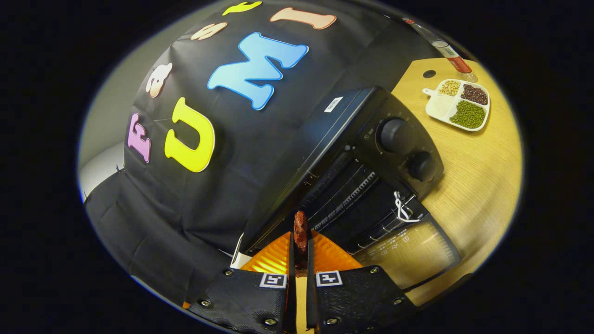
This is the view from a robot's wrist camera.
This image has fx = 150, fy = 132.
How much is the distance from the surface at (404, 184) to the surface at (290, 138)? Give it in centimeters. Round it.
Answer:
Around 40 cm
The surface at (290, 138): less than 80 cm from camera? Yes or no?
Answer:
Yes
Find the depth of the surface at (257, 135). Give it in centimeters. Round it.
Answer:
Around 49 cm
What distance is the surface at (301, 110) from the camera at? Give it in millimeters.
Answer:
Around 447 mm
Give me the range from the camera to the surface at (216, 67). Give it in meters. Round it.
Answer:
Around 0.36 m
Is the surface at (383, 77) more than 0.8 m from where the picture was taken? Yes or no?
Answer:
No
